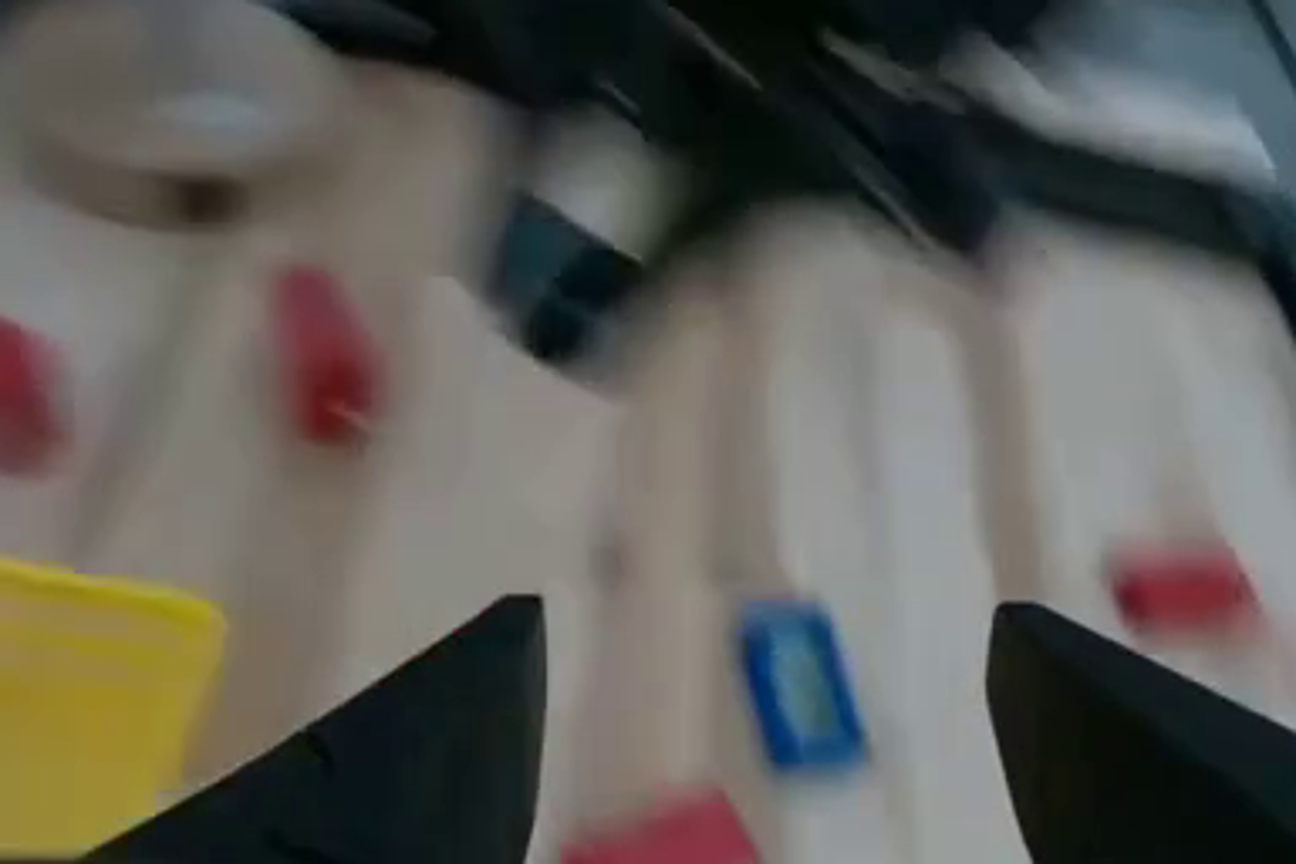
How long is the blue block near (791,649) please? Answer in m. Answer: Around 0.067 meters
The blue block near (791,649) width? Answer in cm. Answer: Around 3.7 centimeters
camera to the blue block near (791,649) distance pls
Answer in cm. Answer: Around 42.6 centimeters
